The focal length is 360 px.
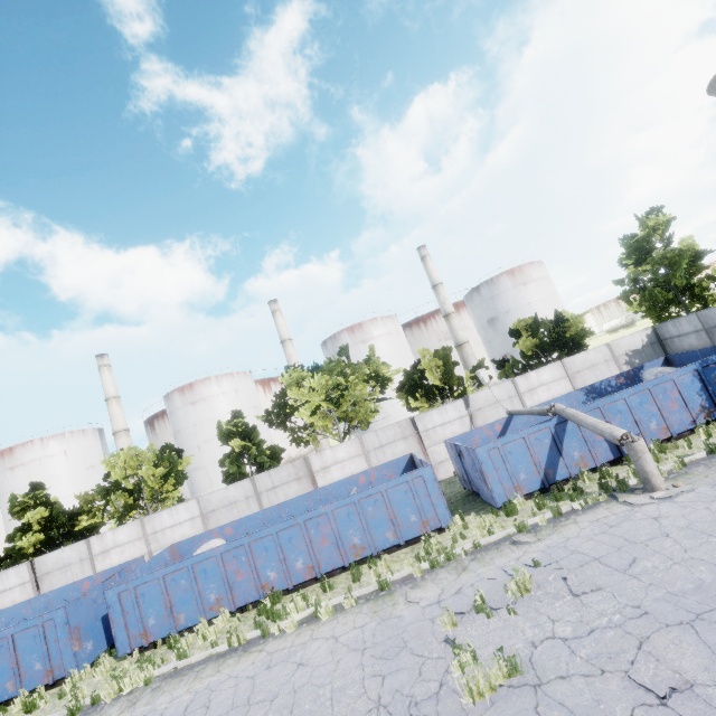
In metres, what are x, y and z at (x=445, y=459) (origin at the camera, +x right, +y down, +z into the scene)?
(4.75, 5.48, 19.36)

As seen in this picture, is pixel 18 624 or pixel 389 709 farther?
pixel 18 624

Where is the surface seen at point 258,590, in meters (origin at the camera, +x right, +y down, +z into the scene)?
(-3.29, 7.71, 11.88)

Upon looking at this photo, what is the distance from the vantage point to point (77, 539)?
23.2 metres

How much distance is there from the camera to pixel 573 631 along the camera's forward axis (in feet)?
20.3

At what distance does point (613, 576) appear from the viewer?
7.16 m

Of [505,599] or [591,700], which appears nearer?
[591,700]

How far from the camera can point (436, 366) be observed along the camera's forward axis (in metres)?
21.4

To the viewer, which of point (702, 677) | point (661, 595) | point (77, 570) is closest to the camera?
point (702, 677)

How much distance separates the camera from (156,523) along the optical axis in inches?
742

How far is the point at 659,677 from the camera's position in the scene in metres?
4.85

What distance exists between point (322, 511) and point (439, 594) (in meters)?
4.78

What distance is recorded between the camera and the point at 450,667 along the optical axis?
6.41 m

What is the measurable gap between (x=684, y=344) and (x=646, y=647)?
65.1ft

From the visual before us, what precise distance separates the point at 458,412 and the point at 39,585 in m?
23.5

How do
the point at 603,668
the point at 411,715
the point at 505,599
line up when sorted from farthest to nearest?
1. the point at 505,599
2. the point at 411,715
3. the point at 603,668

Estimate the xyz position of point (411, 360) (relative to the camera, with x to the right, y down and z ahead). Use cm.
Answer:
(788, 41, 5306)

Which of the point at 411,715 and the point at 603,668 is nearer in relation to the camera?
the point at 603,668

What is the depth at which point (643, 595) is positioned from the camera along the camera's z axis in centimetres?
639

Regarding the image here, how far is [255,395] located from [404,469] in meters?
42.3

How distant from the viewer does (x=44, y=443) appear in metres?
49.2

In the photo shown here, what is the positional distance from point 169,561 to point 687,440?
2056 centimetres

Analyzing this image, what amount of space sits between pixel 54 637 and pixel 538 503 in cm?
1625
